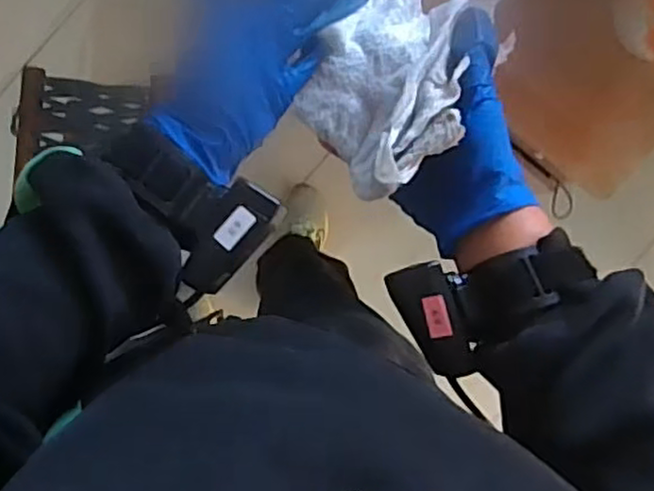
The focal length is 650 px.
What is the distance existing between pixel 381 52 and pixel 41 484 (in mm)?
369

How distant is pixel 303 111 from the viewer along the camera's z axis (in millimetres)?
487

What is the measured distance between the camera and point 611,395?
14.76 inches

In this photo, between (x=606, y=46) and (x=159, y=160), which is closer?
(x=159, y=160)

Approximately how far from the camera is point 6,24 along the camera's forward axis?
1326 mm

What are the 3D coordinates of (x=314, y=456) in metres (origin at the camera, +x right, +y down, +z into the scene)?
(-0.006, 0.079, 0.255)

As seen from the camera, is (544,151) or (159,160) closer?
(159,160)

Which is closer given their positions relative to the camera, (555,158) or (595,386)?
(595,386)

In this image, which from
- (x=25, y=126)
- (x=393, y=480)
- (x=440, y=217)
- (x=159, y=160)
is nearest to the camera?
(x=393, y=480)

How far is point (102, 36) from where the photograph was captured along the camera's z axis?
1395 millimetres

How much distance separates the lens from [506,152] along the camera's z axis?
0.435 meters

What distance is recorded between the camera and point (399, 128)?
0.412m

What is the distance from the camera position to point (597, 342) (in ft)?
1.250

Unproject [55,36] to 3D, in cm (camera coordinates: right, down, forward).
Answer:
(-61.8, -47.9, 137.2)

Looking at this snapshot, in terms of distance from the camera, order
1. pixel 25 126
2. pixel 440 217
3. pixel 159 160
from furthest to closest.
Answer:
pixel 25 126, pixel 440 217, pixel 159 160

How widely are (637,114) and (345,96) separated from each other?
708 mm

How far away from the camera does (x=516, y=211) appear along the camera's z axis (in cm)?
42.8

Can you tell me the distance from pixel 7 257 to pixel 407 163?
23.7 centimetres

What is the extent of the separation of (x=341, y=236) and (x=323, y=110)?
0.916 meters

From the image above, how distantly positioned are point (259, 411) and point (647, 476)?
0.201m

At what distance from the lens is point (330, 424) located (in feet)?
0.905

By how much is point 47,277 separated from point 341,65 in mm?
265

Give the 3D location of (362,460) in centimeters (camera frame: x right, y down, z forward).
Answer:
(1.1, 7.9, 25.7)
